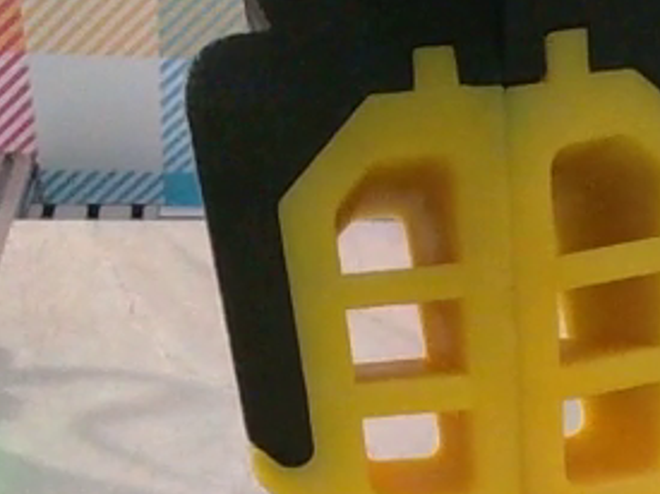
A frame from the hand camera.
sensor-to-point at 61,116 distance (cm): 68.0
Distance (the point at 466,327, the point at 270,243) (cm): 1.9
camera range to the point at 39,368 (cm): 49.0
the point at 390,197 distance from viewpoint (cm): 8.7
depth to the point at 270,243 (cm): 8.1
the point at 92,384 distance to camera (cm): 48.2
the point at 608,490 distance from viewpoint (cm): 9.0
the point at 61,116 to the point at 608,490 straight line (cm): 63.8
